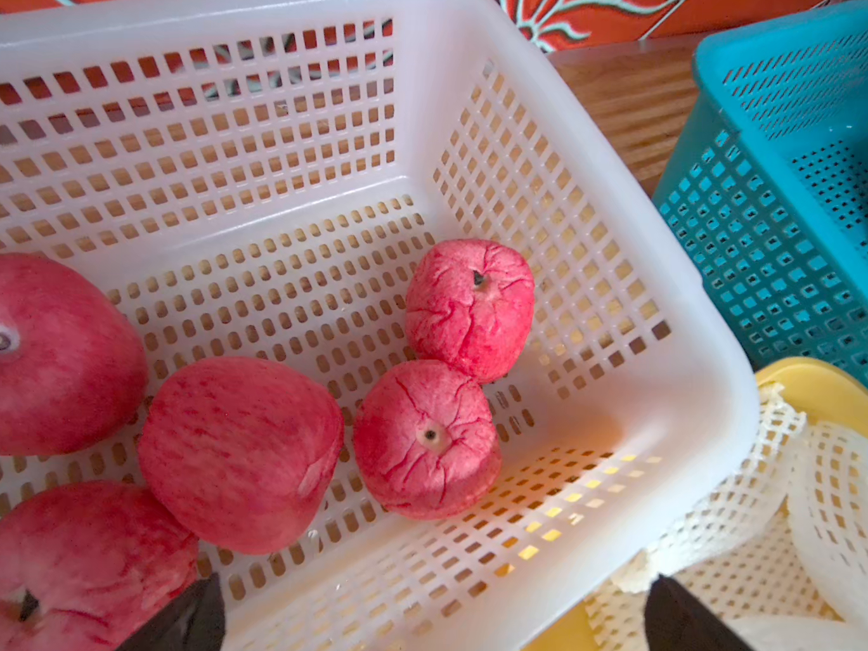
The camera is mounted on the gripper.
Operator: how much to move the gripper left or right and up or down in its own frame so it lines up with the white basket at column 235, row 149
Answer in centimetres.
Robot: Move the gripper 10.7 cm left and 7.8 cm up.
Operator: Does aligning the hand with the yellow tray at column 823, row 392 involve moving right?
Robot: yes
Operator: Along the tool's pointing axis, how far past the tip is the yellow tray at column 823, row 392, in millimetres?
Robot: 140 mm forward.
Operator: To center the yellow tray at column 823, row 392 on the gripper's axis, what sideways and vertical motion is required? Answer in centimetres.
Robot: The sideways and vertical offset from the gripper's axis to the yellow tray at column 823, row 392 is 21.5 cm right and 3.5 cm down.
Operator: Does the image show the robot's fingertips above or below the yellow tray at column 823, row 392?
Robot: In the image, the robot's fingertips are below the yellow tray at column 823, row 392.
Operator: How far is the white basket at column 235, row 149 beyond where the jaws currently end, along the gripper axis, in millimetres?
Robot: The white basket at column 235, row 149: 189 mm.
